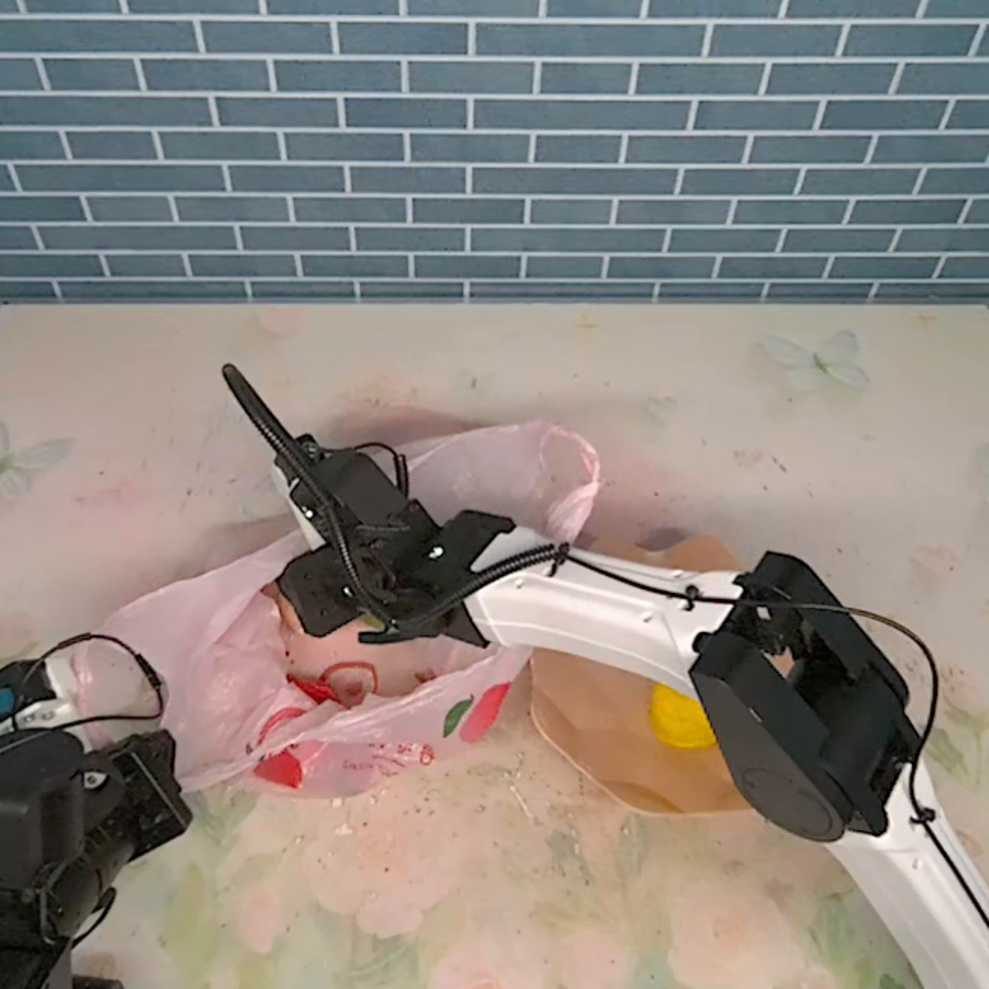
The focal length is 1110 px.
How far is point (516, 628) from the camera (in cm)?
67.5
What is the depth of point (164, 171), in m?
1.13
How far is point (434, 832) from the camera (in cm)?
87.4
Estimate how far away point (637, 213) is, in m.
1.17
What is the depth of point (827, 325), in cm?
124.4
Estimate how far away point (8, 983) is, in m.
0.55
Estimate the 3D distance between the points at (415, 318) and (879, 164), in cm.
51.0
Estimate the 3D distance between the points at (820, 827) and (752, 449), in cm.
57.5
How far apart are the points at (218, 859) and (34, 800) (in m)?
0.31
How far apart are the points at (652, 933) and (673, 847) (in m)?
0.07
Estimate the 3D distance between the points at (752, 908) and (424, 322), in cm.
66.8
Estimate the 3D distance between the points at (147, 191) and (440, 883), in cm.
73.1
